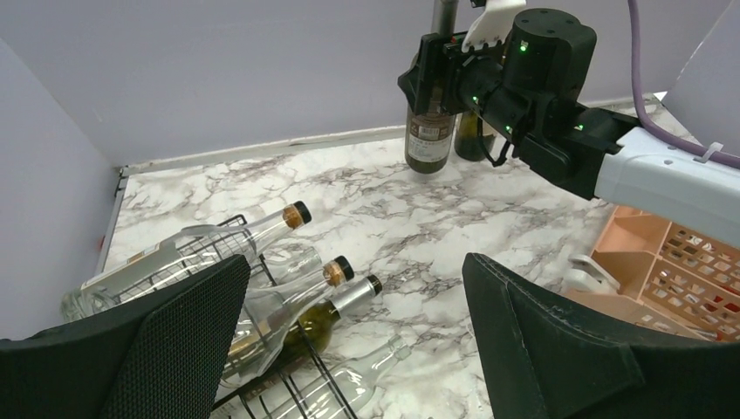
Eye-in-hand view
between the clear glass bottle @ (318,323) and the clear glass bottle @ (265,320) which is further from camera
the clear glass bottle @ (318,323)

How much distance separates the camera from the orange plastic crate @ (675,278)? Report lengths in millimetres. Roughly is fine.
494 mm

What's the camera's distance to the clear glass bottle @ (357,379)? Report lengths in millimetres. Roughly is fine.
473 mm

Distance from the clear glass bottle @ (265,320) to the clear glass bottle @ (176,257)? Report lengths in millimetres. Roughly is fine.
134 mm

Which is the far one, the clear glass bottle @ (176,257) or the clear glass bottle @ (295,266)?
the clear glass bottle @ (295,266)

